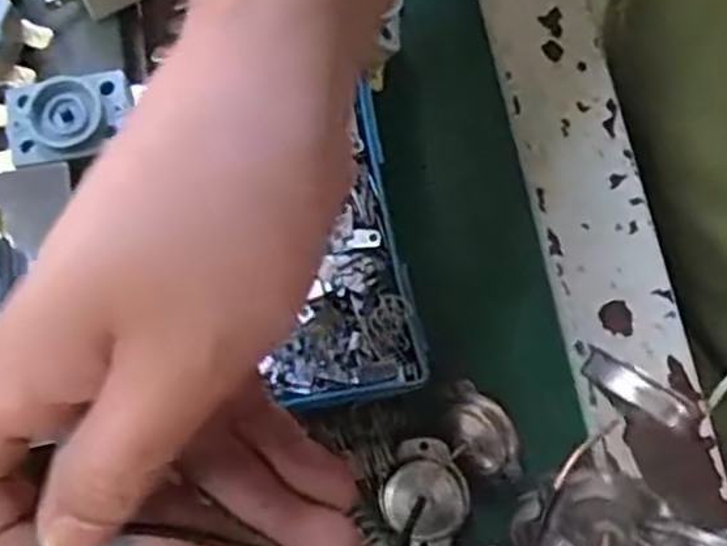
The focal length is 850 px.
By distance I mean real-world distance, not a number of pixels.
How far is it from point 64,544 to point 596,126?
0.226m

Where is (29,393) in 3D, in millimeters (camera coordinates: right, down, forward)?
(-68, 24, 170)

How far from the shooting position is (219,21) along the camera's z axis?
0.168 metres

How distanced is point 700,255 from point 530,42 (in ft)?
0.328

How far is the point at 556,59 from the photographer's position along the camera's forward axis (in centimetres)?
31.7

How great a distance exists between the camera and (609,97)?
0.314 m

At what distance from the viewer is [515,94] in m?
0.314

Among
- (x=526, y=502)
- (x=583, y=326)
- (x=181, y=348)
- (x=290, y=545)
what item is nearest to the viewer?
(x=181, y=348)

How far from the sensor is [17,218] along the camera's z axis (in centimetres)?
24.2

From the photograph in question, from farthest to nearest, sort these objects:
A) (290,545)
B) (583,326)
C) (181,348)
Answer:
(583,326) → (290,545) → (181,348)

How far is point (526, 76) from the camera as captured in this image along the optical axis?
1.034 ft

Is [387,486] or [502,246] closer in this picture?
[387,486]

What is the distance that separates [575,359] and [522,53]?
114 millimetres

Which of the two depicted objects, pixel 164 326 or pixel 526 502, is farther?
pixel 526 502

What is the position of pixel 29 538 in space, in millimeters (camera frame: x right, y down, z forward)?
(-75, 60, 188)

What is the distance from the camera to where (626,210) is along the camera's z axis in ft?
0.999

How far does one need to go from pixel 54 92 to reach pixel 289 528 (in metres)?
0.149

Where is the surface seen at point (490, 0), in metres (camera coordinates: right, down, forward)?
(0.047, -0.102, 0.318)

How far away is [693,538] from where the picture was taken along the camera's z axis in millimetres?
205

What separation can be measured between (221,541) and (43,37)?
173mm

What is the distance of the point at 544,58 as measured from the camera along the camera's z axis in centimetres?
31.6

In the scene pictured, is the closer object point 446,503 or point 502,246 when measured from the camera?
point 446,503

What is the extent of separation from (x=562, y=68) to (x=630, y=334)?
100 mm
